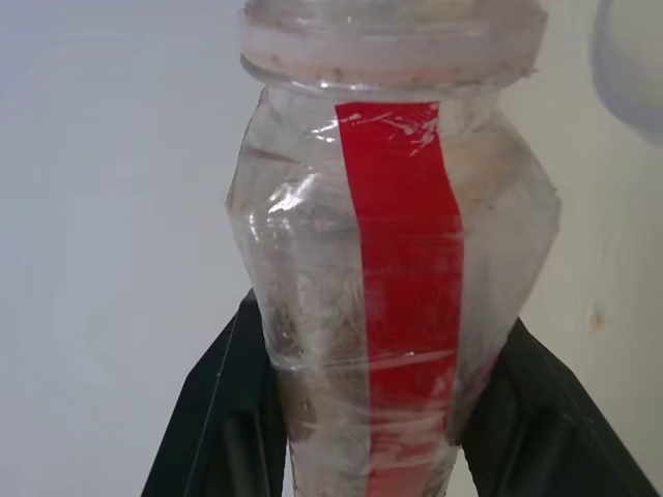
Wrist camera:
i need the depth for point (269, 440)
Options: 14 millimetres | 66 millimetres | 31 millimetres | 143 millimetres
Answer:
66 millimetres
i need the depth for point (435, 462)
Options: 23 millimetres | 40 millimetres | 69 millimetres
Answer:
69 millimetres
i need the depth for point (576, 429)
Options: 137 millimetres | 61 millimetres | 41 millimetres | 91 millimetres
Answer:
61 millimetres
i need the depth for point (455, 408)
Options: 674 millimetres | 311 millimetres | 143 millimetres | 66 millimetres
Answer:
66 millimetres
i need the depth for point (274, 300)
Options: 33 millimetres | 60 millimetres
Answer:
60 millimetres
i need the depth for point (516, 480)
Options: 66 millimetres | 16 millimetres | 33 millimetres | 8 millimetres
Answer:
66 millimetres
